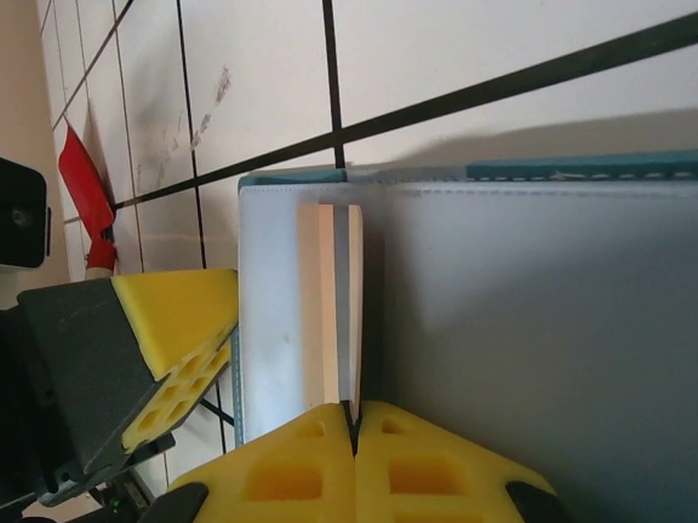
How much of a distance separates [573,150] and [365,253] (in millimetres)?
44

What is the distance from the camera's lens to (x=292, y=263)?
12.2cm

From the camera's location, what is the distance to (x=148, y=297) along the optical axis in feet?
0.479

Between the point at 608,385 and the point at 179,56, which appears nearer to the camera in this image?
the point at 608,385

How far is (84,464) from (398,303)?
0.362ft

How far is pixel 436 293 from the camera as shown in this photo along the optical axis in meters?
0.085

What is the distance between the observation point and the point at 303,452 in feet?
0.237

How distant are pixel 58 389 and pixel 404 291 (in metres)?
0.115

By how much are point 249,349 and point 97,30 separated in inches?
10.73

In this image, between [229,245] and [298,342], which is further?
[229,245]

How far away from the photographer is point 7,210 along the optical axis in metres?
0.179

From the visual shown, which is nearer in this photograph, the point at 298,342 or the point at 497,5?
the point at 497,5

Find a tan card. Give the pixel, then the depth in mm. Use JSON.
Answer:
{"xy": [337, 299], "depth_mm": 105}

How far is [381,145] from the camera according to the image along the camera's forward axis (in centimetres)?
10.8

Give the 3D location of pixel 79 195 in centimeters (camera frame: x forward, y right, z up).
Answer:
(35.0, -20.0, 4.9)

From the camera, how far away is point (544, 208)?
0.068m

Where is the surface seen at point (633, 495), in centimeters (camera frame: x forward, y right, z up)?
(6.2, 3.7, -3.0)

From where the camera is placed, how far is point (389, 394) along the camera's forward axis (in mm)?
96
